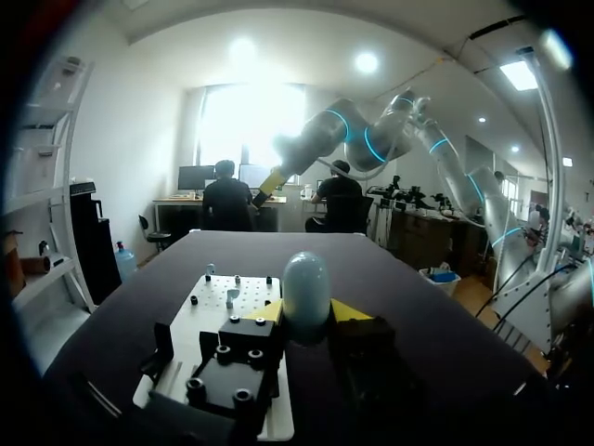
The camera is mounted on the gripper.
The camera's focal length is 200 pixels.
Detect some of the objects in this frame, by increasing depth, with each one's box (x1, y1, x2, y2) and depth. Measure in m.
- white perforated plate: [133, 275, 294, 441], 0.248 m
- white trash bin: [419, 269, 461, 296], 1.137 m
- black office chair: [138, 216, 172, 252], 1.452 m
- wooden desk: [387, 211, 486, 277], 1.584 m
- black office chair: [204, 205, 255, 232], 1.689 m
- black office chair: [325, 195, 373, 235], 1.699 m
- wooden desk: [153, 196, 287, 230], 1.999 m
- computer monitor: [239, 164, 271, 189], 2.152 m
- computer monitor: [177, 165, 214, 190], 2.181 m

